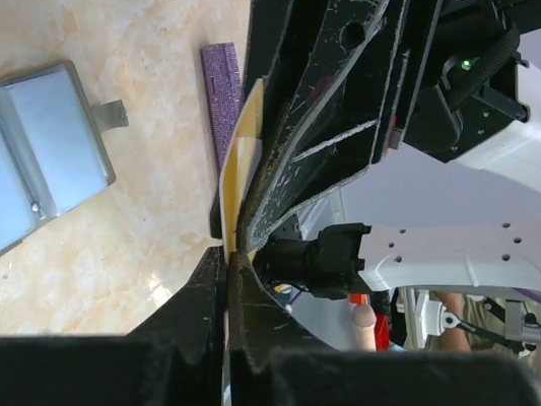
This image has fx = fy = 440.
Find out if the spot at pixel (384, 332) is farther than 40 cm from the camera
Write 1 for yes and 0 for no.
1
Depth order question: does the spot at pixel (235, 172) come after the spot at pixel (40, 70) going away from the camera? Write 1 for yes and 0 for no.
0
So which is further, the spot at pixel (333, 20) or the spot at pixel (149, 50)?
the spot at pixel (149, 50)
Is the spot at pixel (280, 362) nearer to the point the photo was taken from than the spot at pixel (44, 28)? Write 1 for yes and 0 for no.
1
So how far is the spot at pixel (40, 70) from the spot at pixel (280, 362)?
33.7 cm
how far between the spot at pixel (149, 50) and the spot at pixel (235, 172)
31.6 cm
What is the distance between the spot at pixel (384, 332) and the spot at pixel (333, 20), measured point to point?
98.4 cm
